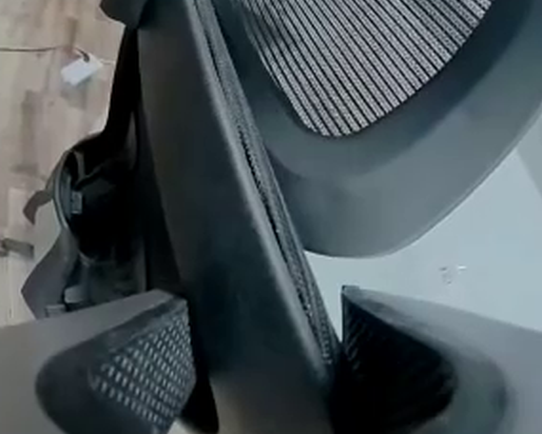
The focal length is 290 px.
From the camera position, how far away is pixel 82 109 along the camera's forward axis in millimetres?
1070

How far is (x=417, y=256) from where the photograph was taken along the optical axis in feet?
3.44

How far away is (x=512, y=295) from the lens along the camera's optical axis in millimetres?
848

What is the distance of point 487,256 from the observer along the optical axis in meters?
0.91

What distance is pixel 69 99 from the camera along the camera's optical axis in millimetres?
1025

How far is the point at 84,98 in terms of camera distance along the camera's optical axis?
3.557 feet

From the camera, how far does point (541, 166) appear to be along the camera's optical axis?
78.3 cm

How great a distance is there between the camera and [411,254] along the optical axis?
3.459ft

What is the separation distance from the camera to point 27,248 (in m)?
0.80

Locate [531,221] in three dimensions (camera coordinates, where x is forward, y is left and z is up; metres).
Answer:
(0.815, -0.905, -0.067)
